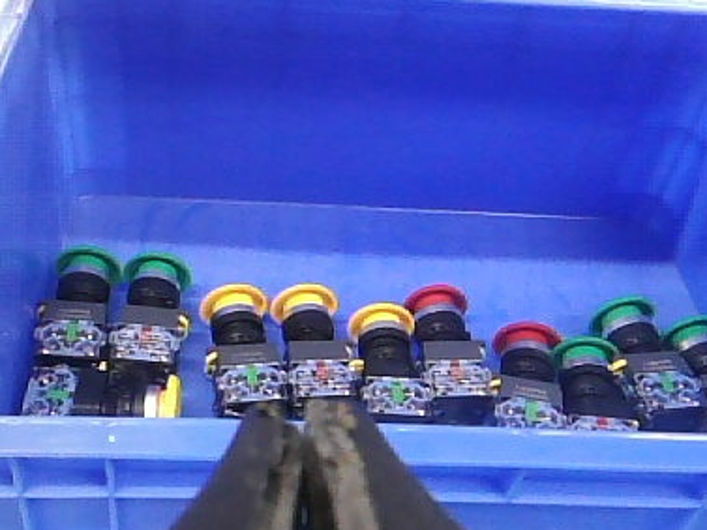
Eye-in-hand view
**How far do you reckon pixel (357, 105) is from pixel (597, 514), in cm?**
31.0 cm

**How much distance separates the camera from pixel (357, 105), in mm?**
565 mm

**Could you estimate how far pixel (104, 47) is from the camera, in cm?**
52.3 cm

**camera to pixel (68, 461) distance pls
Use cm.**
28.6 cm

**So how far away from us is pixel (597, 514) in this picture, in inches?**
13.1 in

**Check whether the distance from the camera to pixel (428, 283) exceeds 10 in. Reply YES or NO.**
YES

